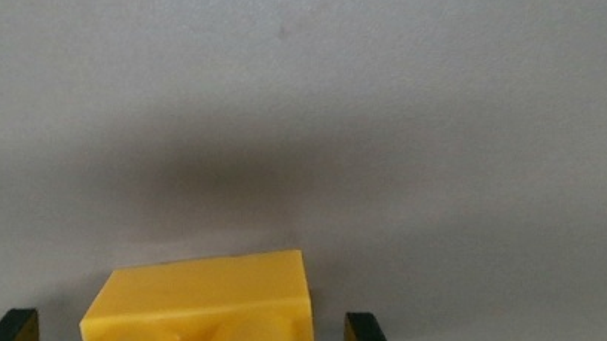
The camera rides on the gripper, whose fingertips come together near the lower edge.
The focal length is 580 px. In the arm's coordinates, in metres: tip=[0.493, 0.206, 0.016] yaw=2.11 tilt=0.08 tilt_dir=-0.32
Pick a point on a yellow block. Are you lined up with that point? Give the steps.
Yellow block: pixel (210, 335)
Where the gripper would land: (193, 328)
Error right in the image: about 0.006 m
Error up in the image: about 0.004 m
Image right, in the arm's axes = (cos(yaw), sin(yaw)) = (cos(2.11), sin(2.11)) = (-0.513, 0.858)
Image up, in the arm's axes = (-sin(yaw), cos(yaw)) = (-0.858, -0.513)
Move = error right * image right + error up * image up = 0.006 * (-0.513, 0.858) + 0.004 * (-0.858, -0.513) = (-0.007, 0.003) m
Goal = tip + move = (0.493, 0.206) + (-0.007, 0.003) = (0.486, 0.209) m
Length of the move = sqrt((-0.007)^2 + 0.003^2) = 0.008 m
Lined up (within 0.02 m)? 0.008 < 0.02, so yes
